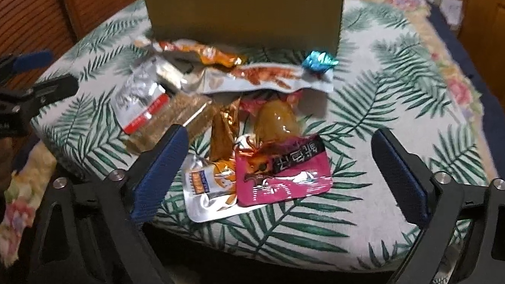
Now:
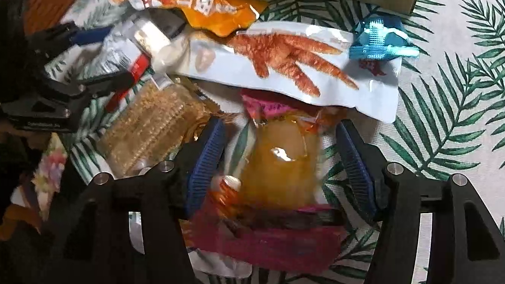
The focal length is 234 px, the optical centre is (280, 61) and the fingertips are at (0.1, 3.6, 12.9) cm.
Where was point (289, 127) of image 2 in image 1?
[279, 102]
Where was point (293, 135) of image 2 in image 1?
[283, 105]
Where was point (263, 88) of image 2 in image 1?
[259, 88]
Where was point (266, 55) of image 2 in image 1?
[256, 76]
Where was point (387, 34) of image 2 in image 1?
[323, 56]
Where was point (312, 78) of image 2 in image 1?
[285, 82]
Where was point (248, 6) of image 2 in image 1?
[235, 57]
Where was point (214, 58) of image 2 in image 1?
[223, 81]
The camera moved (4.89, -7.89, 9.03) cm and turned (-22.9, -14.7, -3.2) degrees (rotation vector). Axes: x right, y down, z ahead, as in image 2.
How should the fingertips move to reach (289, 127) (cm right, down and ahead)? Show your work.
Same point in image 1: (279, 102)
Lens distortion: small
With the camera's turn undone = (279, 102) rotated by (22.9, 14.7, 3.2) degrees = (342, 8)
Disparity in y = 8 − 127 = -119 px
Pixels from centre = 8 − 61 = -53 px
Depth = (focal length × move down − pixels from centre × move ahead) / disparity = (234 × (-7.89) − (-53) × 9.03) / (-119) = (-1846.26 − (-478.59)) / (-119) = -1367.67 / (-119) = 11.5 cm
Right of the camera = (x − centre x) × depth / focal length = (289 − 280) × 11.5 / 234 = 0.4 cm
Down from the camera = (y − centre y) × depth / focal length = (127 − 61) × 11.5 / 234 = 3.2 cm
Offset = (right, down, depth) − fingertips = (0.4, 3.2, 11.5) − (0.1, 3.6, 12.9) = (0.3, -0.4, -1.4) cm
Would closing now pinch that exact spot? yes
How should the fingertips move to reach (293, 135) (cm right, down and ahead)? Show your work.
Same point in image 1: (283, 105)
Lens distortion: small
With the camera's turn undone = (283, 105) rotated by (22.9, 14.7, 3.2) degrees = (346, 11)
Disparity in y = 11 − 135 = -124 px
Pixels from centre = 11 − 61 = -50 px
Depth = (focal length × move down − pixels from centre × move ahead) / disparity = (234 × (-7.89) − (-50) × 9.03) / (-124) = (-1846.26 − (-451.5)) / (-124) = -1394.76 / (-124) = 11.2 cm
Right of the camera = (x − centre x) × depth / focal length = (293 − 280) × 11.2 / 234 = 0.6 cm
Down from the camera = (y − centre y) × depth / focal length = (135 − 61) × 11.2 / 234 = 3.5 cm
Offset = (right, down, depth) − fingertips = (0.6, 3.5, 11.2) − (0.1, 3.6, 12.9) = (0.5, -0.1, -1.7) cm
Would closing now pinch that exact spot? yes
